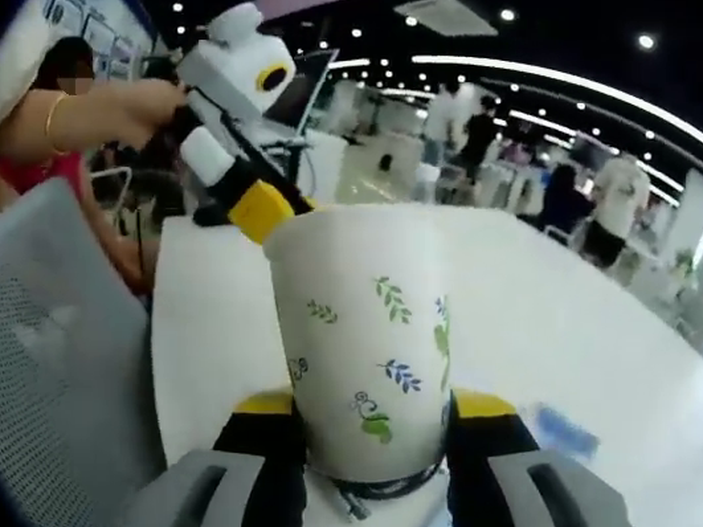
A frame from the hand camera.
Query: Which of these two is further from the camera: the spot at pixel (283, 146), the spot at pixel (381, 417)?
Result: The spot at pixel (283, 146).
Query: Give me the depth of the spot at pixel (593, 284). A rough figure will do.
Result: 0.6 m.
Query: Identify the one closer to the camera: the spot at pixel (466, 106) or the spot at pixel (610, 244).
Result: The spot at pixel (610, 244).
Query: Say the depth of the spot at pixel (405, 146). A rough figure will do.
Result: 4.2 m.
Query: From the spot at pixel (381, 417), how far is the spot at pixel (610, 244)? A rough figure will do.
Result: 2.7 m.
